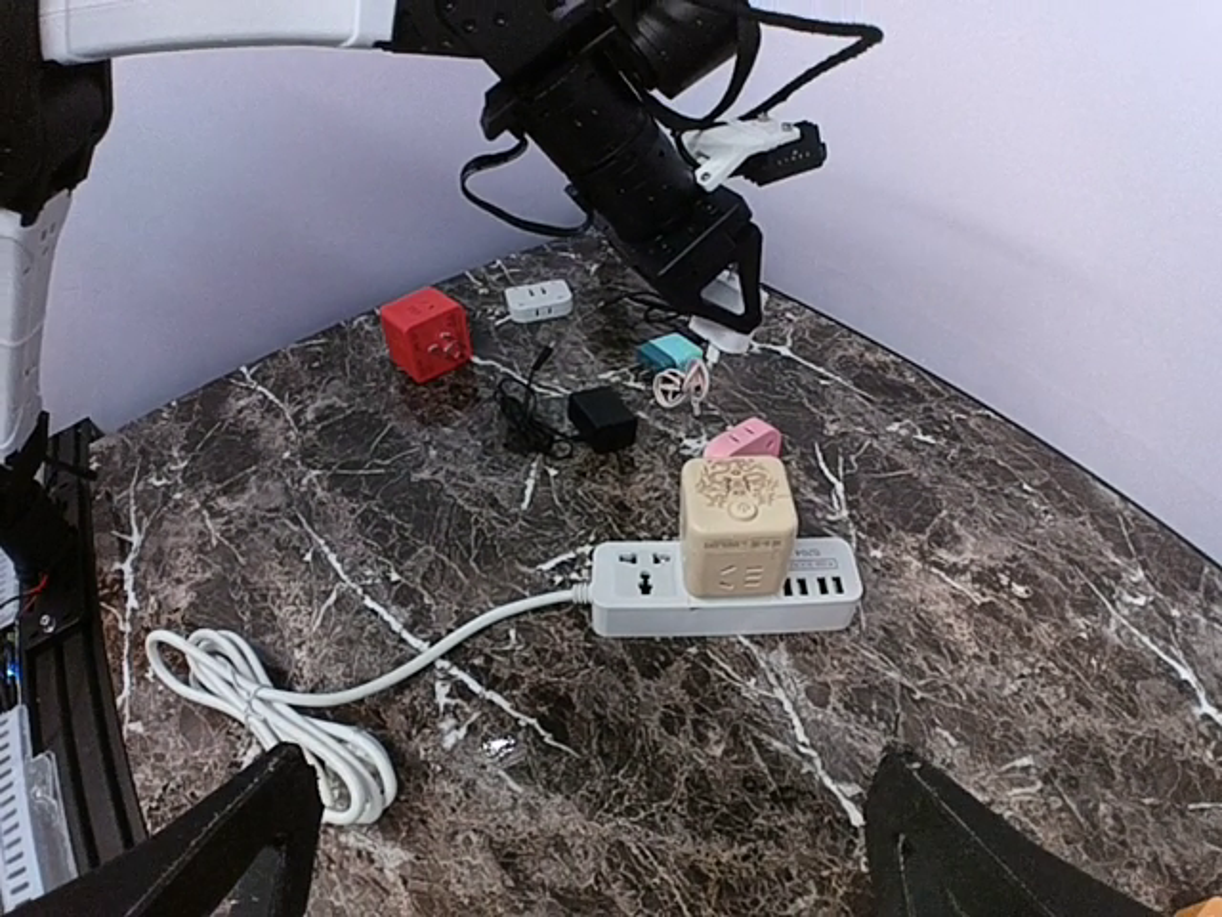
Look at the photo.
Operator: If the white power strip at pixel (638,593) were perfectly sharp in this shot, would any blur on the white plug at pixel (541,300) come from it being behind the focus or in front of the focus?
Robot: behind the focus
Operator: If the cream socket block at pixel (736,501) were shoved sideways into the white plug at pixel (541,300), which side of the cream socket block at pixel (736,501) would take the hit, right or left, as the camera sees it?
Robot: left
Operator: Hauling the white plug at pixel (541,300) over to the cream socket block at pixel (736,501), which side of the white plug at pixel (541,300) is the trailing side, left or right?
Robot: left
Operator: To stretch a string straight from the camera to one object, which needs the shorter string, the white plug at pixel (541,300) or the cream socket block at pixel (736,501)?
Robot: the cream socket block
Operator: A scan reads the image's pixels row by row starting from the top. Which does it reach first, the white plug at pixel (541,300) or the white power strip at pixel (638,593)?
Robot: the white plug
